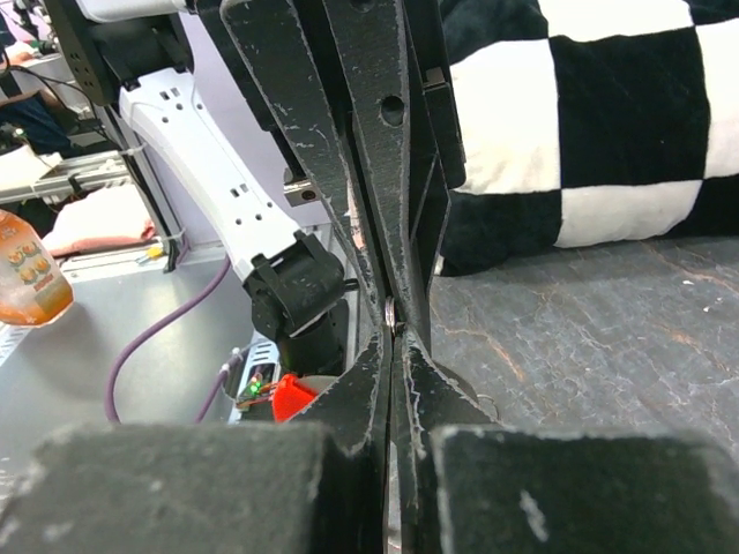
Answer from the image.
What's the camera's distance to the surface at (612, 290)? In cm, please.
55.6 centimetres.
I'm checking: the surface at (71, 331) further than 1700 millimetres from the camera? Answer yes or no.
No.
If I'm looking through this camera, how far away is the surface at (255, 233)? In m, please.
0.455 metres.
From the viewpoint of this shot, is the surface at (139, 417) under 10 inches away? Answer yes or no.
No.
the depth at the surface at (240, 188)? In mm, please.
462 millimetres.
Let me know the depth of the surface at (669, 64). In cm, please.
48.0 centimetres.
